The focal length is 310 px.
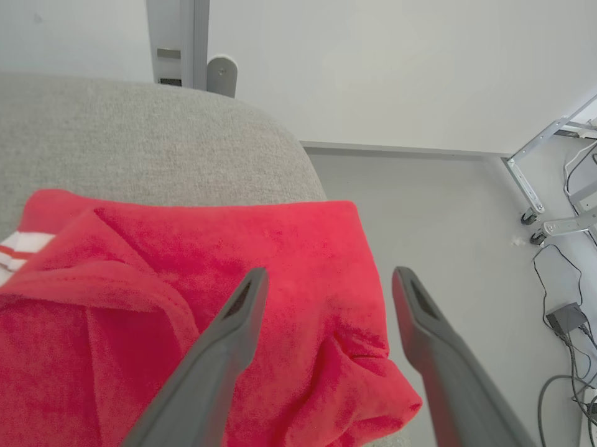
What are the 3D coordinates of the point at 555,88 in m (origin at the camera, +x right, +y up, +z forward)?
(0.630, 0.334, 0.715)

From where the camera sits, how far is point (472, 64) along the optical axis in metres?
0.596

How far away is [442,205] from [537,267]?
12.80 inches

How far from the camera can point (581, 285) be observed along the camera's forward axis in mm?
813

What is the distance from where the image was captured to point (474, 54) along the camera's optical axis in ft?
1.889

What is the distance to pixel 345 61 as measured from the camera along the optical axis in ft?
1.709

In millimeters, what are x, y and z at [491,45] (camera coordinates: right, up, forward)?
(365, 339, 570)

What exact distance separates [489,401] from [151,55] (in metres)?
0.448

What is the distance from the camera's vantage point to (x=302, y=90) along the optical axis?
547mm

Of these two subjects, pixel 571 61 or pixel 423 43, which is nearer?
pixel 423 43

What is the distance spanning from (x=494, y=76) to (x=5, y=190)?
795 millimetres

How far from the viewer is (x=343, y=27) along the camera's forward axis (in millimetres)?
476

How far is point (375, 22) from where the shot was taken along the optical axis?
18.92 inches

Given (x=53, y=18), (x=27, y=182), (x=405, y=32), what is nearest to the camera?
(x=27, y=182)

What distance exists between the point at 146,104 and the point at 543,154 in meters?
1.395

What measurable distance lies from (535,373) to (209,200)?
30.98 inches

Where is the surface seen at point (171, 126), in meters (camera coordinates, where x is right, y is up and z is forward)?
(-0.103, 0.079, 0.265)

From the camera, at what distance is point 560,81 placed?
0.697 m

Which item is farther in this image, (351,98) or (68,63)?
(351,98)

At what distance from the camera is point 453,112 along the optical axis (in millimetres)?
696

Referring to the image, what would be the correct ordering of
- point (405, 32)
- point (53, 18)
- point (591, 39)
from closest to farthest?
point (53, 18) → point (405, 32) → point (591, 39)

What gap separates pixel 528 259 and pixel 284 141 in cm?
84.5

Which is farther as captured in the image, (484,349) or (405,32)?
(484,349)
